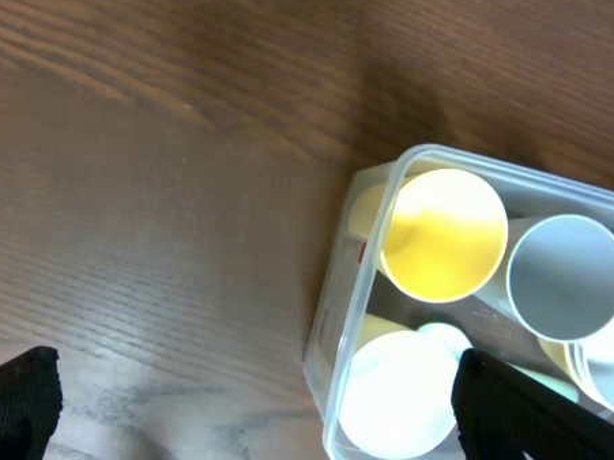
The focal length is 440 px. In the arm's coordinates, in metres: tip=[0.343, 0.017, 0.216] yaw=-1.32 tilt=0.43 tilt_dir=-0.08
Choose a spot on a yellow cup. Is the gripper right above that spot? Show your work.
Yellow cup: at (443, 253)
Going straight down, the gripper lands at: (203, 246)
Offset right in the image ≈ 0.152 m
Offset up in the image ≈ 0.001 m
Image right, in the arm's axes = (cos(yaw), sin(yaw)) = (cos(-1.32), sin(-1.32)) = (0.248, -0.969)
Image up, in the arm's axes = (-sin(yaw), cos(yaw)) = (0.969, 0.248)
Move = offset right · image right + offset up · image up = 0.152 · (0.248, -0.969) + 0.001 · (0.969, 0.248) = (0.039, -0.147) m
New position = tip + move = (0.343, 0.017) + (0.039, -0.147) = (0.382, -0.130) m
Distance to move = √(0.039² + (-0.147)²) = 0.152 m
Lined up (within 0.02 m)? 0.152 ≥ 0.02, so no
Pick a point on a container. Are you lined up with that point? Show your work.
Container: at (537, 193)
Going straight down, the gripper lands at: (203, 246)
Offset right in the image ≈ 0.189 m
Offset up in the image ≈ 0.040 m
Image right, in the arm's axes = (cos(yaw), sin(yaw)) = (cos(-1.32), sin(-1.32)) = (0.248, -0.969)
Image up, in the arm's axes = (-sin(yaw), cos(yaw)) = (0.969, 0.248)
Move = offset right · image right + offset up · image up = 0.189 · (0.248, -0.969) + 0.040 · (0.969, 0.248) = (0.086, -0.173) m
New position = tip + move = (0.343, 0.017) + (0.086, -0.173) = (0.429, -0.156) m
Distance to move = √(0.086² + (-0.173)²) = 0.193 m
Lined up (within 0.02 m)? 0.193 ≥ 0.02, so no
